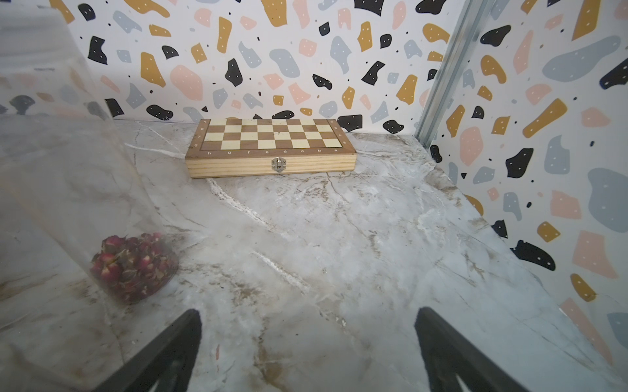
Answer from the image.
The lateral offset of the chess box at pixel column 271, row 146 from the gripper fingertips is two inches left.
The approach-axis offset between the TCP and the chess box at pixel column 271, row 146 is ten inches.
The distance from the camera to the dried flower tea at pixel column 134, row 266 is six inches.
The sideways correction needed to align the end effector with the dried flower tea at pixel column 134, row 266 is five inches left.
